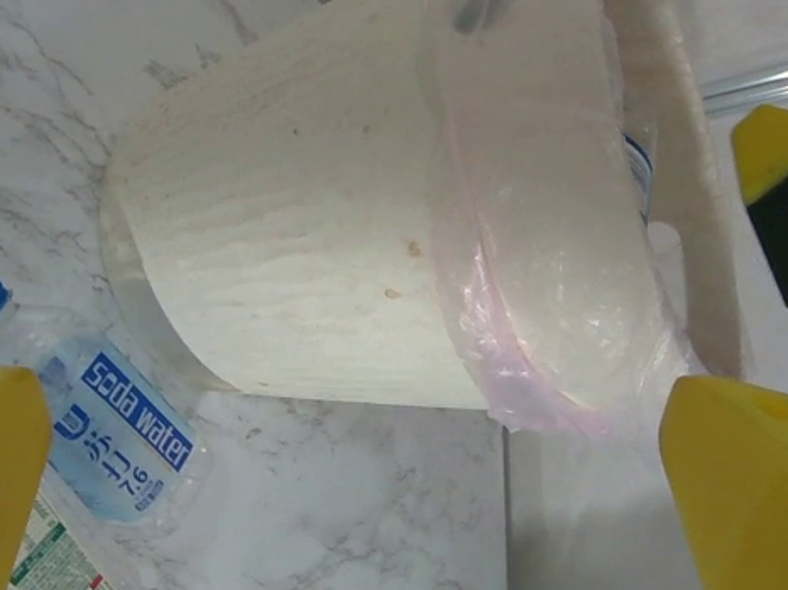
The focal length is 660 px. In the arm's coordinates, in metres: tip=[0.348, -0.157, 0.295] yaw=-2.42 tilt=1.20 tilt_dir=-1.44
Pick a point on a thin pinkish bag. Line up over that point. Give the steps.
Thin pinkish bag: at (528, 305)
Where the gripper would land: left of the picture
Offset right in the picture: about 0.140 m
Offset up in the picture: about 0.044 m
Picture right, in the arm's axes = (cos(yaw), sin(yaw)) = (cos(-2.42), sin(-2.42)) = (-0.751, -0.661)
Picture up, in the arm's axes = (-sin(yaw), cos(yaw)) = (0.661, -0.751)
Move = offset right * picture right + offset up * picture up = 0.140 * (-0.751, -0.661) + 0.044 * (0.661, -0.751) = (-0.076, -0.126) m
Goal = tip + move = (0.348, -0.157) + (-0.076, -0.126) = (0.272, -0.283) m
Length of the move = sqrt((-0.076)^2 + (-0.126)^2) = 0.147 m
Lined up to begin with (within 0.02 m)? 0.147 >= 0.02, so no
